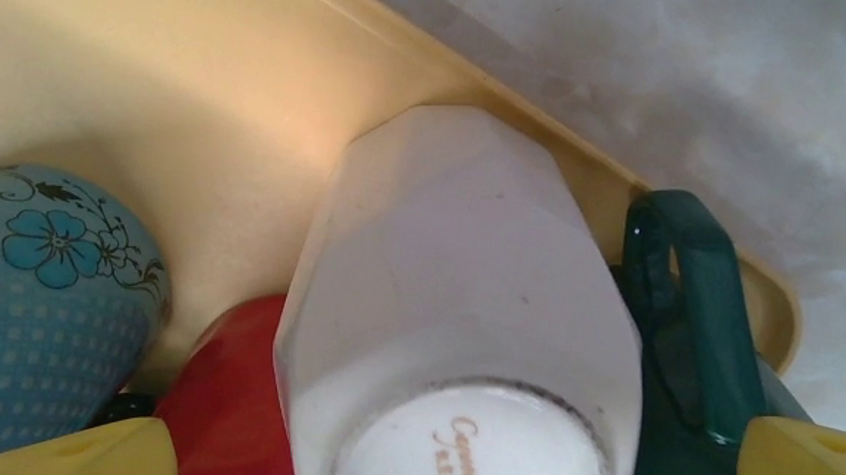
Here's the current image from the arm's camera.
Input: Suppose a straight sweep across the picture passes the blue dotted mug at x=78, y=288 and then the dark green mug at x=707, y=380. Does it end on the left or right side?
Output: Right
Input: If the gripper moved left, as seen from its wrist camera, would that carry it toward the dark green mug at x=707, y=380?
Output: No
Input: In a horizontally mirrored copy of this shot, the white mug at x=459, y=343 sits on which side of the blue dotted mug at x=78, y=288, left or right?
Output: Left
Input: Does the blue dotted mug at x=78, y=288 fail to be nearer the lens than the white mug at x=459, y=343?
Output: Yes
